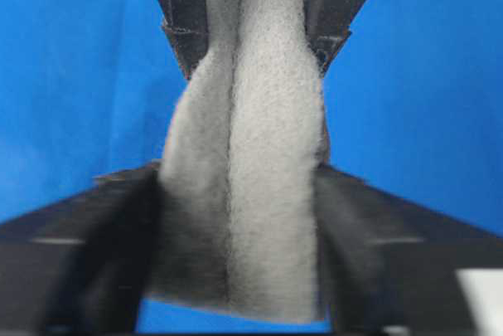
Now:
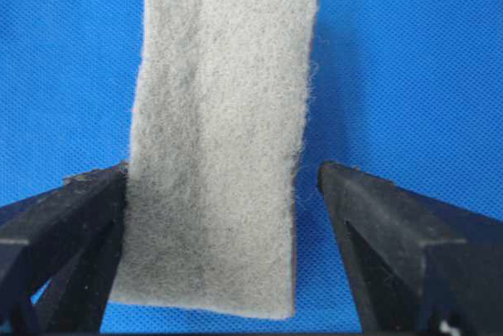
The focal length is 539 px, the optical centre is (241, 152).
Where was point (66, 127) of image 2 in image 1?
hidden
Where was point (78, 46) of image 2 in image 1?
hidden
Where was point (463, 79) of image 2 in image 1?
out of view
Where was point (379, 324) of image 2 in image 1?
on the gripper
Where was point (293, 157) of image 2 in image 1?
moved
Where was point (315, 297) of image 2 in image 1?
out of view
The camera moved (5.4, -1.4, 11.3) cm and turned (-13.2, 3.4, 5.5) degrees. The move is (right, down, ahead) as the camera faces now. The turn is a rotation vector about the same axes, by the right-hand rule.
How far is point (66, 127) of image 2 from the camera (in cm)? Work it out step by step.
In image 1: hidden, so can't triangulate
Estimated depth: about 19.2 cm
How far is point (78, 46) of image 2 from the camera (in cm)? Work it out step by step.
In image 1: hidden, so can't triangulate
Estimated depth: about 19.7 cm
